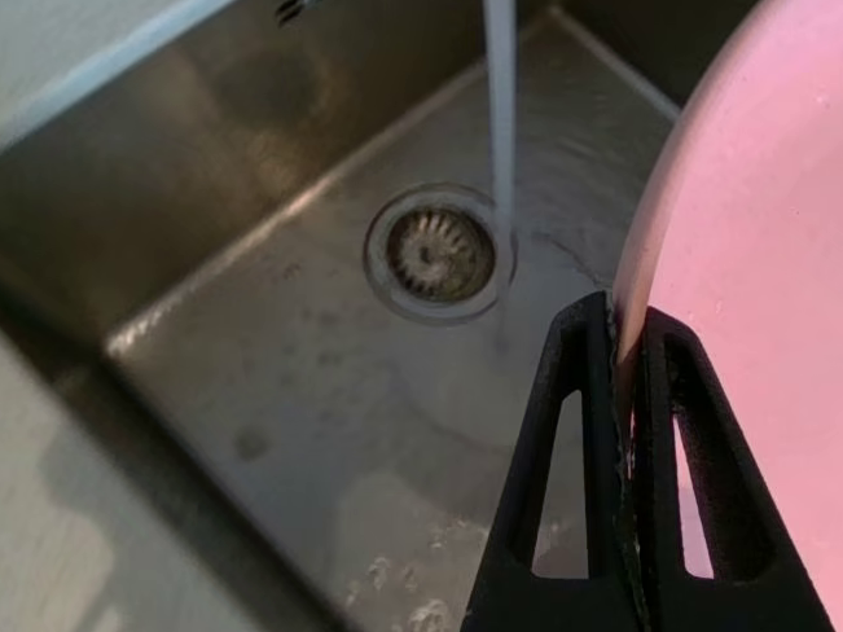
> Let me know whether the drain strainer seen at (434, 266) exceeds 0.078 meters in width. Answer yes or no.
yes
> Give me the depth of the drain strainer seen at (434, 266). In m, please.
I'd say 0.664 meters.
